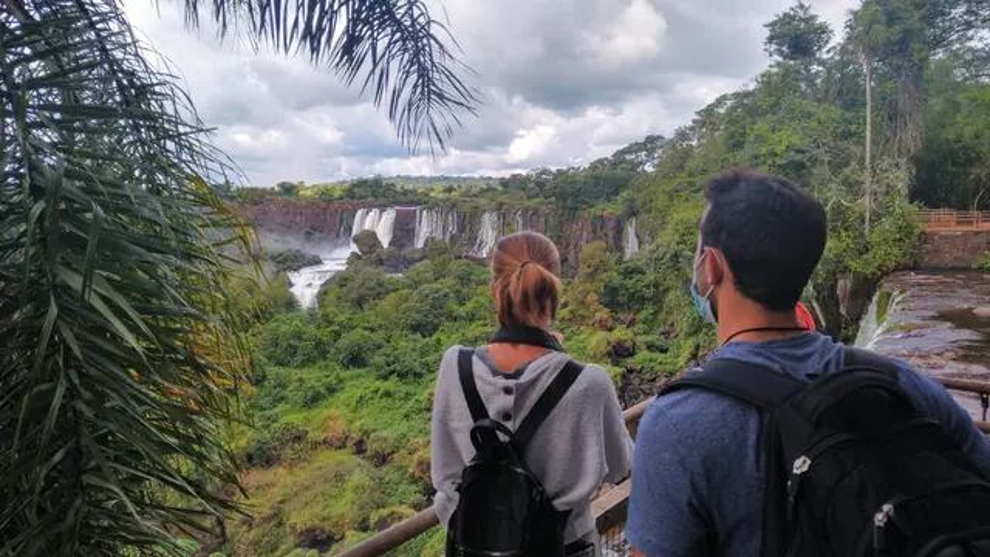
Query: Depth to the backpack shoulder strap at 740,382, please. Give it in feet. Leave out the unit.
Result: 4.5
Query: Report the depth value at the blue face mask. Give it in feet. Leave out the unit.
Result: 4.9
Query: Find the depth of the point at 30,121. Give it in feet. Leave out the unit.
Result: 5.2
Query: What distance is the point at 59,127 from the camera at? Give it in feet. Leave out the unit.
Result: 5.2
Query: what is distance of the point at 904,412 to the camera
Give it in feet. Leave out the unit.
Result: 4.4
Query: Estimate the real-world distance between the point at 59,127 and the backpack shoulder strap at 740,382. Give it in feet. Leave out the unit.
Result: 3.8
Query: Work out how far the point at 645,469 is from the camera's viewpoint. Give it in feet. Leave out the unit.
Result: 4.6
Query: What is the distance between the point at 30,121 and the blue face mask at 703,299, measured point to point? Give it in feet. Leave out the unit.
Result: 3.7
